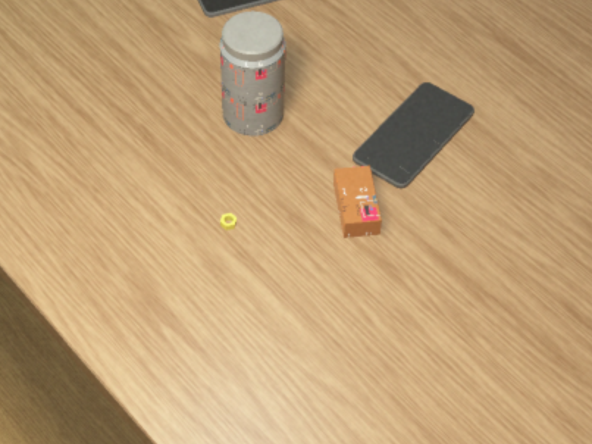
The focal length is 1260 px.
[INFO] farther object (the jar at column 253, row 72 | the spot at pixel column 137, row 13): the spot at pixel column 137, row 13
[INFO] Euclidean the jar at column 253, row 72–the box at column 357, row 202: 0.18 meters
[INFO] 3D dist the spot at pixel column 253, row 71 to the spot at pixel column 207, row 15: 0.24 meters
